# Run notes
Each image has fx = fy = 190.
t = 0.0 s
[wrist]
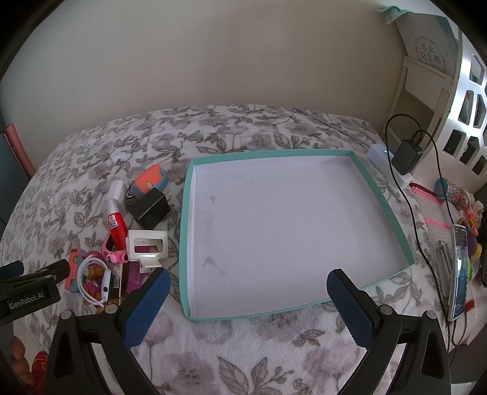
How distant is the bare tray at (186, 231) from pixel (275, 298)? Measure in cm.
That's roughly 12.8 centimetres.

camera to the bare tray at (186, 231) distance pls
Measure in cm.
About 21.4 centimetres.

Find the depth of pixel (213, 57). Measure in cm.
Approximately 42.9 centimetres.

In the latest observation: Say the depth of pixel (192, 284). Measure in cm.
It's roughly 19.1 centimetres from the lens.

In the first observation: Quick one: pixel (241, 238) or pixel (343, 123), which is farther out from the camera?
Pixel (343, 123) is further.

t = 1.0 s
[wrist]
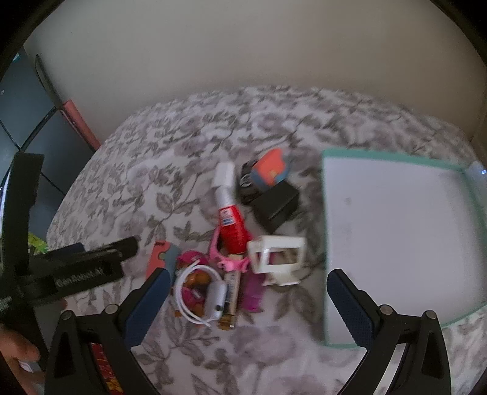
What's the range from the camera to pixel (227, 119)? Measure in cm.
It's about 39.5 centimetres away.

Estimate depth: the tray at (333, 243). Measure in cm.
The depth is 18.5 centimetres.

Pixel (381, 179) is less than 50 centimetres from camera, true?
yes

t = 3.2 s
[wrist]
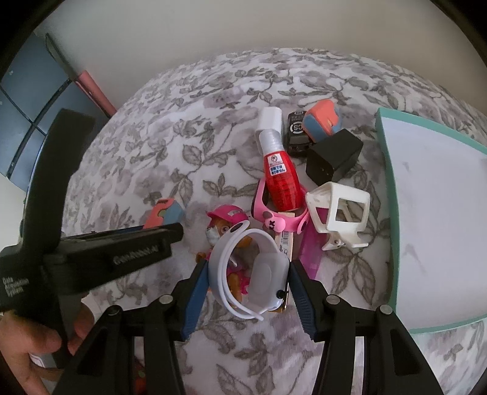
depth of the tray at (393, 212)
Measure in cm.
12.2 centimetres.

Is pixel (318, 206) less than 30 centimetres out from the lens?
yes

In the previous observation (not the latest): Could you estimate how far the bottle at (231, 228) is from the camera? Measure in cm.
19.7 centimetres, roughly.

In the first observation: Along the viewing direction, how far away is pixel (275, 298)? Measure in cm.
Approximately 18.0 centimetres.

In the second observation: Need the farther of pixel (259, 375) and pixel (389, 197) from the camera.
Pixel (389, 197) lies farther out.

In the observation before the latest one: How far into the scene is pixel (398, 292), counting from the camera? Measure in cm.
Approximately 12.9 centimetres.

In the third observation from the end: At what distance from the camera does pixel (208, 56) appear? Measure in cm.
Depth: 42.3 centimetres.

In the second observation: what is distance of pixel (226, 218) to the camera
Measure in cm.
19.9 centimetres from the camera.

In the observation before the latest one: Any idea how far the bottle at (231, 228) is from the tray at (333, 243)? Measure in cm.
About 11.3 centimetres apart.

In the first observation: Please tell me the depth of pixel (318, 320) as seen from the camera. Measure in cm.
Its depth is about 16.1 centimetres.

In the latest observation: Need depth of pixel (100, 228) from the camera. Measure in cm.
I'd estimate 25.9 centimetres.

